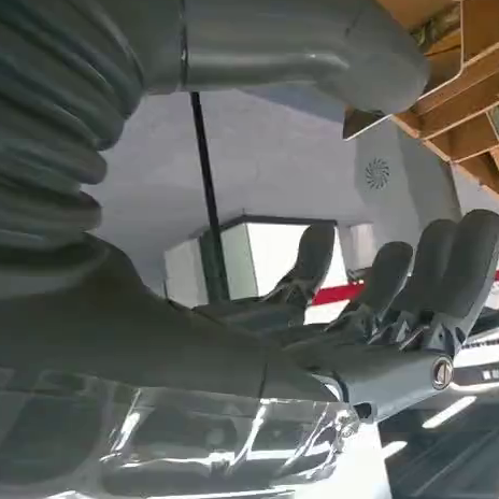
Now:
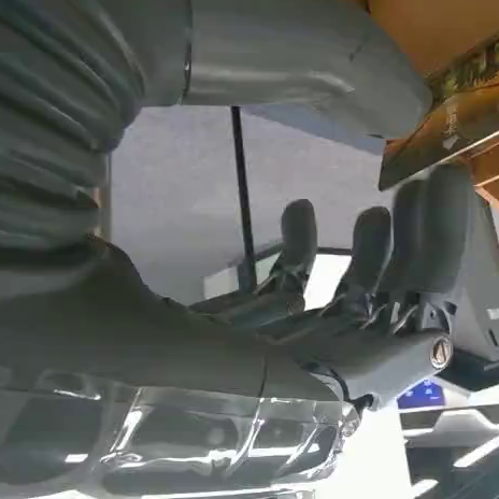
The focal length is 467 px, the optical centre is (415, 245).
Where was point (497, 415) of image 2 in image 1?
[463, 377]
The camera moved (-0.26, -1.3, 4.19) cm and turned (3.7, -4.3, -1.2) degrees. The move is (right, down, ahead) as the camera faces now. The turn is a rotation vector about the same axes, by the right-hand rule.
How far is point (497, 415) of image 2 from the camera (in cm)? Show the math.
In image 1: (463, 377)
Lens distortion: small
Corrected for the turn = (463, 377) rotated by (-3.7, 4.3, 1.2) degrees = (497, 413)
Parallax in y = 413 - 415 = -2 px, too small to triangulate
Depth ≈ 847.2 cm
